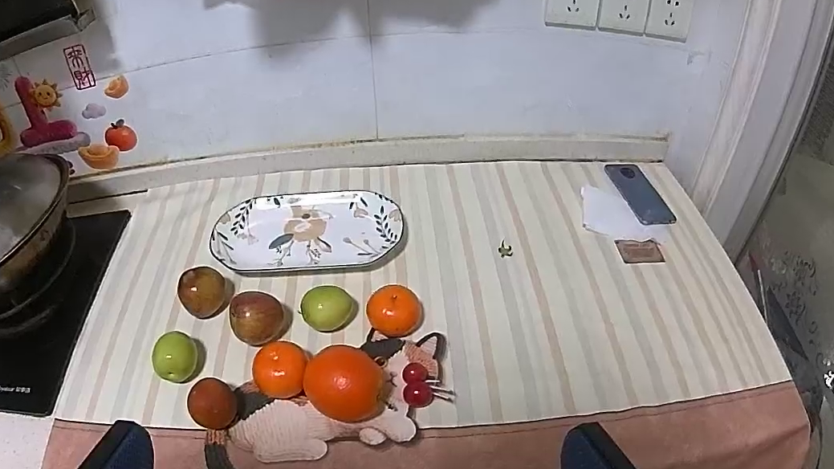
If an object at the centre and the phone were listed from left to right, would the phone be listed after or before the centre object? after
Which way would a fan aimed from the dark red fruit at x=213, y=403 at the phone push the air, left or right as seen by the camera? right
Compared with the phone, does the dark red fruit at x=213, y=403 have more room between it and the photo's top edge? yes
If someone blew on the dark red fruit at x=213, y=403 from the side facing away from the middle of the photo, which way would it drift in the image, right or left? right
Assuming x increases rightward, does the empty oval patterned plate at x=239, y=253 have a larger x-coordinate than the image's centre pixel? no
